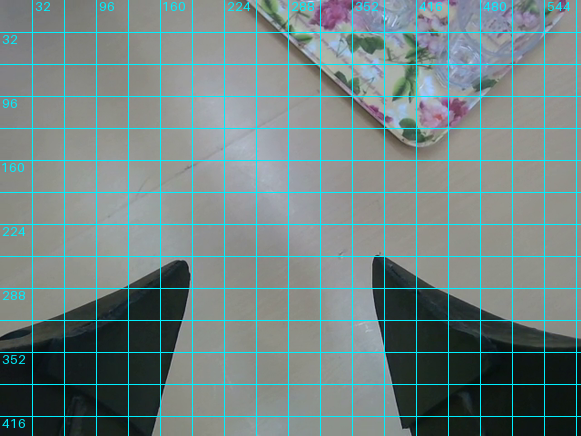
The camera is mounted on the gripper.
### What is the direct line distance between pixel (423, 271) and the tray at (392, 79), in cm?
approx. 17.7 cm

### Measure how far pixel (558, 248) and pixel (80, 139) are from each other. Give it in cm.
approx. 44.2 cm

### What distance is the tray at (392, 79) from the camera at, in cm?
approx. 33.2 cm

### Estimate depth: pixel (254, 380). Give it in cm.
approx. 29.7 cm

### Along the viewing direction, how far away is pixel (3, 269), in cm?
approx. 31.3 cm

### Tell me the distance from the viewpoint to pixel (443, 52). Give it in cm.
approx. 33.4 cm

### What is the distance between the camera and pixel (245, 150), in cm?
approx. 32.7 cm

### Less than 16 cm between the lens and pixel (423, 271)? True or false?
false

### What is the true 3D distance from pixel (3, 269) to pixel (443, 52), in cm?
approx. 44.6 cm

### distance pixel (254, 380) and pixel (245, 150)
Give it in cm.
approx. 19.9 cm

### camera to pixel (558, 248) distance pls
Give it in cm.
approx. 31.0 cm

